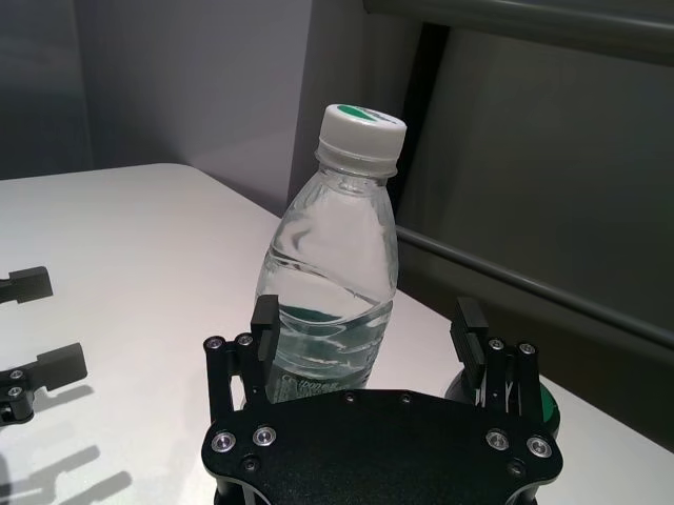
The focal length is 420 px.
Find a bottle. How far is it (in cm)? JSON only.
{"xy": [331, 260], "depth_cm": 14.7}
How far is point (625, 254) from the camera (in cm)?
66.8
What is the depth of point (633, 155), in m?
0.617
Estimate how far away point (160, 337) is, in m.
0.335
